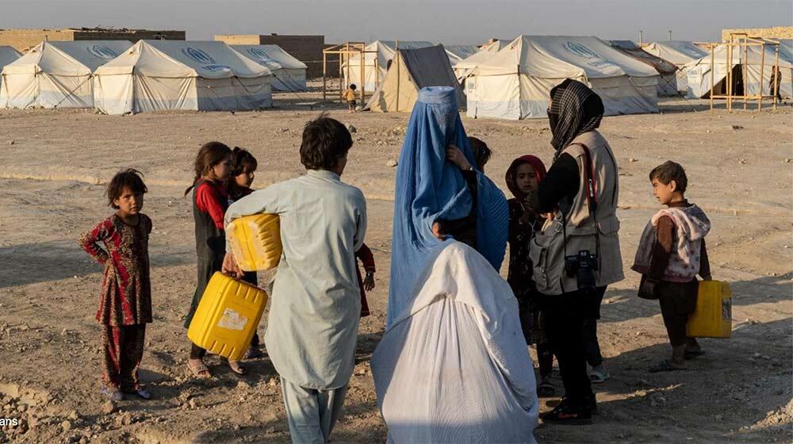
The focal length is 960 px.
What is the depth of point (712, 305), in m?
5.594
